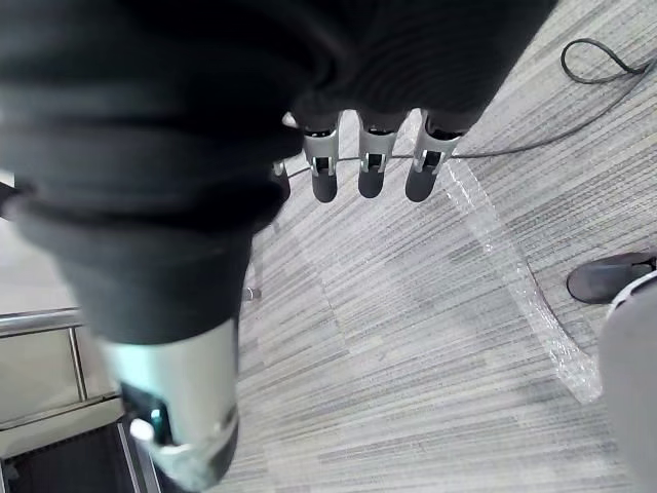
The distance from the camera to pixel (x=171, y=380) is 7.5cm.
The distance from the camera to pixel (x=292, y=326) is 88.2cm.
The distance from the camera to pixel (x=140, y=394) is 7.6cm.
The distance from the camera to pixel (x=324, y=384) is 81.4cm.
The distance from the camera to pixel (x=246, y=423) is 101.9cm.
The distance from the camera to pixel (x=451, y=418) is 62.1cm.
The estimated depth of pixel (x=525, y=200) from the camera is 53.5cm.
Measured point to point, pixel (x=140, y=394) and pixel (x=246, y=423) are 108.6cm apart.
